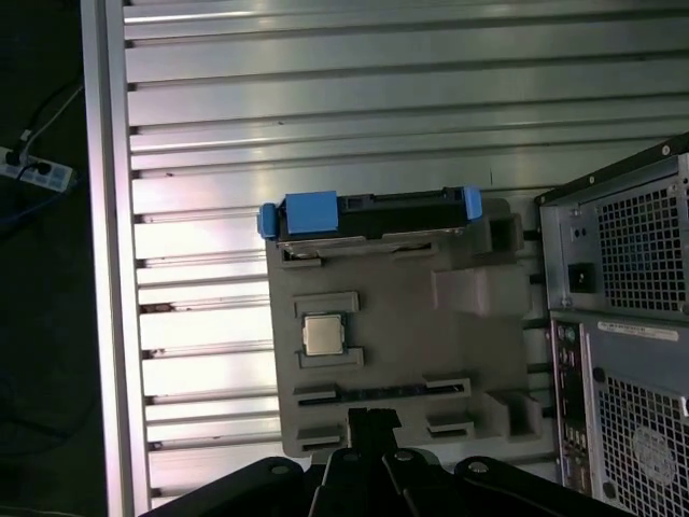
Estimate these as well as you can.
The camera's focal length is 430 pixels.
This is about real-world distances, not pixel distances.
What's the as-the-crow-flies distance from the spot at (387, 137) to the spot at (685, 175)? 9 inches
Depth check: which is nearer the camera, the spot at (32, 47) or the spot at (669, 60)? the spot at (669, 60)
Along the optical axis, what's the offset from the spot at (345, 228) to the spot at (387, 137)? 6 inches
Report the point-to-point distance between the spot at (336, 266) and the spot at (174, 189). 6 inches
